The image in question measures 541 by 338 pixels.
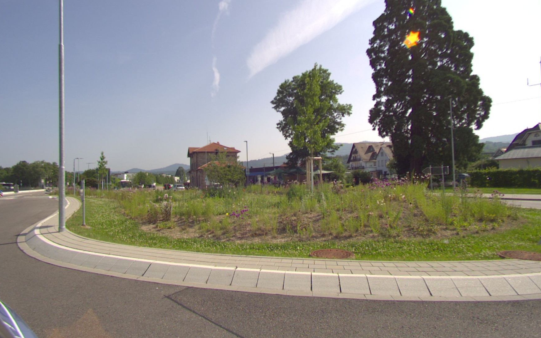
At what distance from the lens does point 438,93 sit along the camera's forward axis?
114 feet

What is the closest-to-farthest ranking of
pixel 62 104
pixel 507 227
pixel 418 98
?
1. pixel 62 104
2. pixel 507 227
3. pixel 418 98

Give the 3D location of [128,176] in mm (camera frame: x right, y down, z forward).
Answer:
(-21111, 1086, 44775)

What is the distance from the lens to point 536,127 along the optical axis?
221ft

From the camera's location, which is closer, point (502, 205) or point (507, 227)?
point (507, 227)

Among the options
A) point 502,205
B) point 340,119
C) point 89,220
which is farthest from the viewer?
point 340,119

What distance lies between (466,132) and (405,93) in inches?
287

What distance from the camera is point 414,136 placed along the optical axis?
3603 cm

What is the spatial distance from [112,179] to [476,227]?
244 ft

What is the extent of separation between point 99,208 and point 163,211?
6866 millimetres

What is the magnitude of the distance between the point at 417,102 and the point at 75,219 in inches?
1537

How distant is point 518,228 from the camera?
8.00 metres

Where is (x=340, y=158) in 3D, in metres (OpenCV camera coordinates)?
(11.10, -1.69, 49.69)

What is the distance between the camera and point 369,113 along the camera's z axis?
41972 millimetres

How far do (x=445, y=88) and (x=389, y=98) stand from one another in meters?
8.56

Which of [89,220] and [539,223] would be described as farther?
[89,220]

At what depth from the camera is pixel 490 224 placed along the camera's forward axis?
7.94 meters

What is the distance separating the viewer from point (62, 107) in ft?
24.3

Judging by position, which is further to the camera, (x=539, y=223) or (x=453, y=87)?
(x=453, y=87)

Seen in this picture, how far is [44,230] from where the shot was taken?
289 inches

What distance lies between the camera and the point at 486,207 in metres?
9.46

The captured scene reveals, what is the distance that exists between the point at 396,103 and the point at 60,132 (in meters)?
41.3

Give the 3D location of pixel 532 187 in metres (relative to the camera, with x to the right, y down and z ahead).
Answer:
(22.60, 1.56, 27.82)
